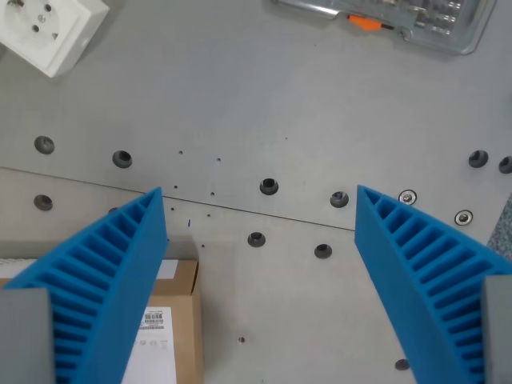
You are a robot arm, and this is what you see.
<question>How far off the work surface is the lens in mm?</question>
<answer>It's 422 millimetres up.</answer>
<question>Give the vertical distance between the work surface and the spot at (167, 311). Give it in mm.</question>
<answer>It's 61 millimetres up.</answer>
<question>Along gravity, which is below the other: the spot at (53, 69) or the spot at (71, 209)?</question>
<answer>It's the spot at (71, 209).</answer>
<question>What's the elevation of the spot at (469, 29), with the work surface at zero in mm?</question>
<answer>It's 20 millimetres up.</answer>
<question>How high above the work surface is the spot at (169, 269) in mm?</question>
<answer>It's 19 millimetres up.</answer>
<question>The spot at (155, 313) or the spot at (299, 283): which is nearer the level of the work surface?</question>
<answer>The spot at (299, 283) is lower.</answer>
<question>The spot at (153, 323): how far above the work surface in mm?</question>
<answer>It's 61 millimetres up.</answer>
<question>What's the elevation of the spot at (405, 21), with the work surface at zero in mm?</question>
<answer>It's 17 millimetres up.</answer>
